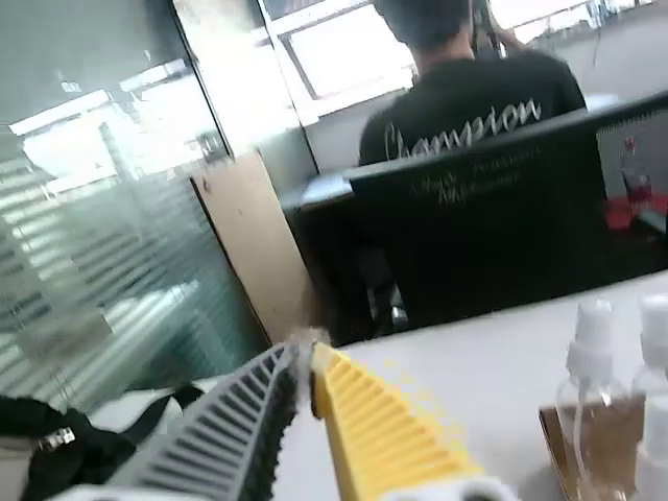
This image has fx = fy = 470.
(1) Tell me the distance from the viewpoint to point x=532, y=340. Answer in centimetres.
Solution: Looks like 50 centimetres.
(2) Compute the depth of point x=475, y=208 in camera coordinates. Answer in centimetres.
Solution: I'd say 67 centimetres.
(3) Give me the depth of point x=36, y=66. Answer in centimetres.
Solution: That's 72 centimetres.
(4) Tell me how far into the scene point x=364, y=88 sits, measured from the camera. Answer in centimetres.
Solution: It's 218 centimetres away.
(5) Judging by depth only, is point x=616, y=251 nearer to the viewer than point x=216, y=38? Yes or no?
Solution: Yes.
(6) Please tell me the depth of point x=207, y=24 as seen from the camera. Answer in centimetres.
Solution: 123 centimetres from the camera.
